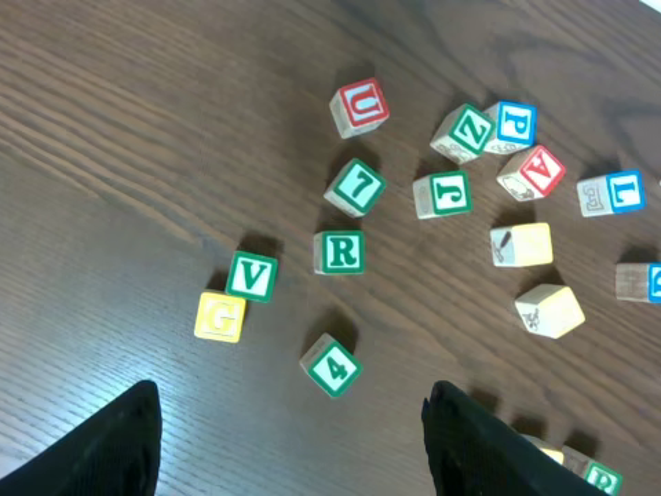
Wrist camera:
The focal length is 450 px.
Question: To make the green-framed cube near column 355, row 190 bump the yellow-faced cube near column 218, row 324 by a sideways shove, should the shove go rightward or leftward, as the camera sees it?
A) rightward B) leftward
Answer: B

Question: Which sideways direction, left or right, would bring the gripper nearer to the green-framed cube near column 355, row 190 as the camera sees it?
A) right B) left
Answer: A

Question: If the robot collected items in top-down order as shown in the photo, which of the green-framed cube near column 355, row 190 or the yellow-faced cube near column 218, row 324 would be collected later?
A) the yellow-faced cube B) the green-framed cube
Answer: A

